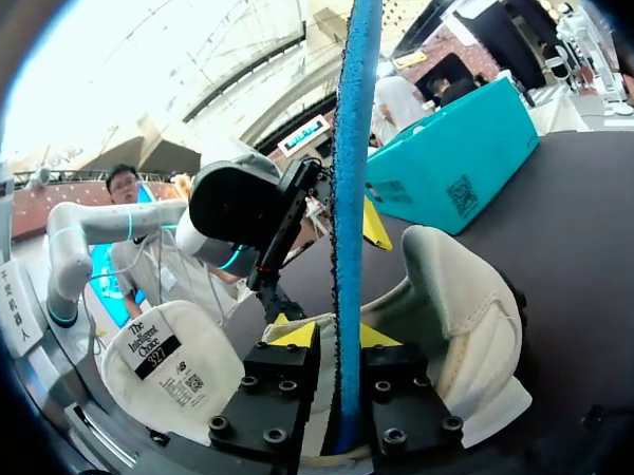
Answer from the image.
- the surface at (520,217) depth (from camera): 17.5 cm
- the insole at (353,140) depth (from camera): 5.5 cm
- the surface at (420,210) depth (from camera): 31.7 cm
